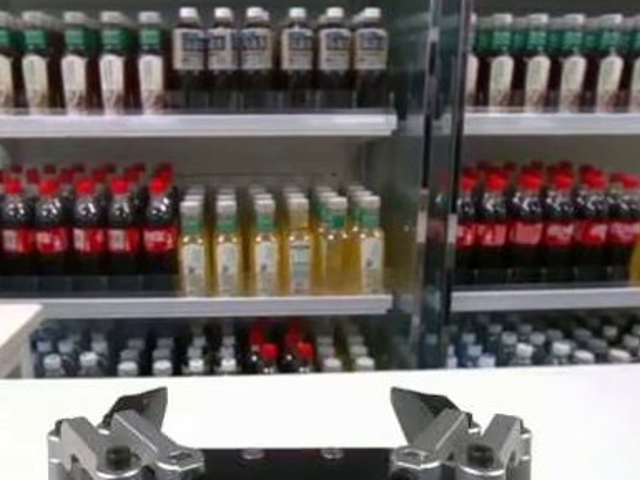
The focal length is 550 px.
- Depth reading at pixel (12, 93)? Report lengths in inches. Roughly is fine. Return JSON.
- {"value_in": 39}
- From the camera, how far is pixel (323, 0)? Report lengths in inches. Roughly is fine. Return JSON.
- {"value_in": 53}
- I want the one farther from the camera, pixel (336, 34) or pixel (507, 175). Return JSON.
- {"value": "pixel (507, 175)"}
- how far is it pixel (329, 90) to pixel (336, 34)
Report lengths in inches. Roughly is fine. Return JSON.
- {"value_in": 4}
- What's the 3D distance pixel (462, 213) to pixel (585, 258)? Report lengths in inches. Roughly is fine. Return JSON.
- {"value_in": 11}
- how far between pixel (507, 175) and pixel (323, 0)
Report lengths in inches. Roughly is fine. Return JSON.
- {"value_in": 23}
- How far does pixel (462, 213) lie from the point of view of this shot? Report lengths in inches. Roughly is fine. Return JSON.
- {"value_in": 46}
